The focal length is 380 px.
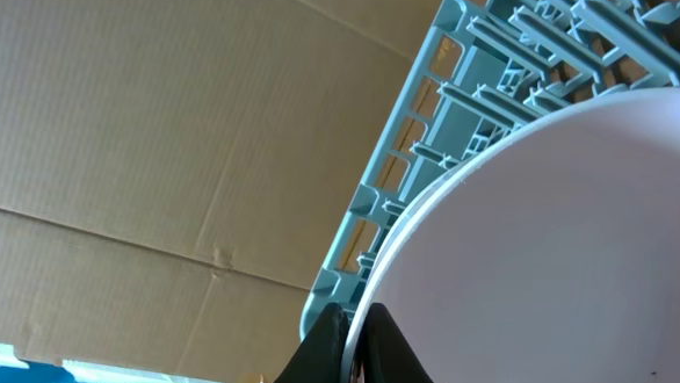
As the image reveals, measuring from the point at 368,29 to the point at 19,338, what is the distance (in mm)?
638

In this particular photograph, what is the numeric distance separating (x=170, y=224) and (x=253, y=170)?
137 mm

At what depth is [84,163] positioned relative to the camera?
0.48 meters

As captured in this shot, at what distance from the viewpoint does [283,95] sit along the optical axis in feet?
1.66

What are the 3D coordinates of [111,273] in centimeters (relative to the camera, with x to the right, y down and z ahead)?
(-31.6, 11.4, 52.7)

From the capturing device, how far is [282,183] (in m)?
0.54

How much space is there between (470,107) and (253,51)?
30.0 centimetres

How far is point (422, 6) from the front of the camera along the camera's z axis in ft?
1.66

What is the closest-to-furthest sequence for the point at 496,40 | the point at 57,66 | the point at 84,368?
the point at 496,40 → the point at 57,66 → the point at 84,368

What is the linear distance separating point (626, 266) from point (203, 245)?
51.1 centimetres

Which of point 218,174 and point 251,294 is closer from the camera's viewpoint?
point 218,174

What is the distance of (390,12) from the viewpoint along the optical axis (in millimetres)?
500

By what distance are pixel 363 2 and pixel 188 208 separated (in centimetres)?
36.2

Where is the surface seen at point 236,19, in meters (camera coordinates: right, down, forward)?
(-0.128, -0.212, 0.466)

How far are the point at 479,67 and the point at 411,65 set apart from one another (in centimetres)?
18.9

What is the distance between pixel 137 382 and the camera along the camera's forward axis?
58.8cm

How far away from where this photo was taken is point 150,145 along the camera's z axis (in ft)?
1.60

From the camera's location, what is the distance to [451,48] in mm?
350

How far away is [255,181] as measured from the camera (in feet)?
1.75

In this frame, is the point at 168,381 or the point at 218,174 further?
the point at 168,381

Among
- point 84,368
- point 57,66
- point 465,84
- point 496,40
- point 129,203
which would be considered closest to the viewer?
point 496,40

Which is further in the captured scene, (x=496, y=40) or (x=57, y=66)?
(x=57, y=66)

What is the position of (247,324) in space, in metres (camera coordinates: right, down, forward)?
(-0.145, 0.210, 0.598)
